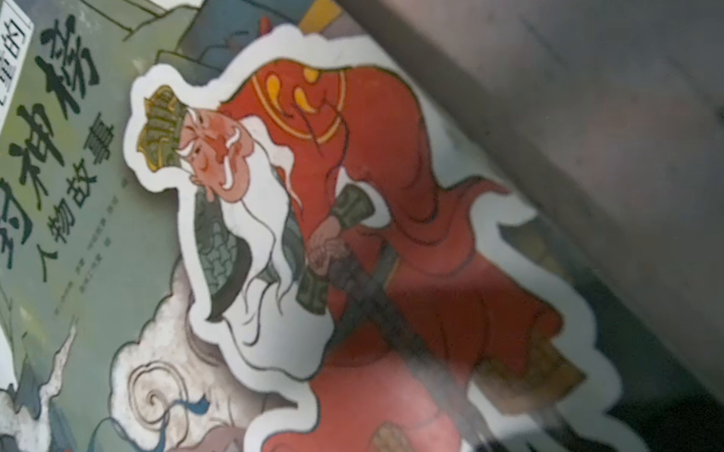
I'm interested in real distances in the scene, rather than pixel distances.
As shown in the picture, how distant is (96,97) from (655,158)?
4.46 inches

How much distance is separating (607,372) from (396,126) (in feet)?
0.15

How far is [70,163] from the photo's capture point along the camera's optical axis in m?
0.13

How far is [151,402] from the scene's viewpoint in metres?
0.12

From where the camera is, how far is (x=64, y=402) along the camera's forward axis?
14.2 centimetres

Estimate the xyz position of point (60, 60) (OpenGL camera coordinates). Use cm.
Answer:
(-7.5, 3.8, -11.9)

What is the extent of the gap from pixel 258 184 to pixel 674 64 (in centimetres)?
6.8

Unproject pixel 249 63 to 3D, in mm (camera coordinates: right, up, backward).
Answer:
(-21, 28, -94)

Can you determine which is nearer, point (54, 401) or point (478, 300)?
point (478, 300)

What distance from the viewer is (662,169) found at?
6.8 centimetres

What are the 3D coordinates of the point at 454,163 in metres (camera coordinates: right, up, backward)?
(0.014, 0.009, -0.080)

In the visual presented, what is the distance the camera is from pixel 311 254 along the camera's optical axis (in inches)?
3.75

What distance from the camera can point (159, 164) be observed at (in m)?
0.11

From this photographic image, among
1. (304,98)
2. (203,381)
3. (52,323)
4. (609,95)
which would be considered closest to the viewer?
(609,95)

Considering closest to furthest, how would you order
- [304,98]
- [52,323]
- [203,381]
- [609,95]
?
[609,95]
[304,98]
[203,381]
[52,323]

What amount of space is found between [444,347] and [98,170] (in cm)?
9.1

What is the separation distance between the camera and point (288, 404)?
105 mm

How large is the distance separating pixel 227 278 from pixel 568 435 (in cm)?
6.8

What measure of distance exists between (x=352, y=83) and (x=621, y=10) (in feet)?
0.13

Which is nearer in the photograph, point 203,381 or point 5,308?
point 203,381

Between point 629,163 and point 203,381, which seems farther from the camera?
point 203,381

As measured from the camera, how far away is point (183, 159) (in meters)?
0.11

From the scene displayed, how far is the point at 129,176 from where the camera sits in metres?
0.12
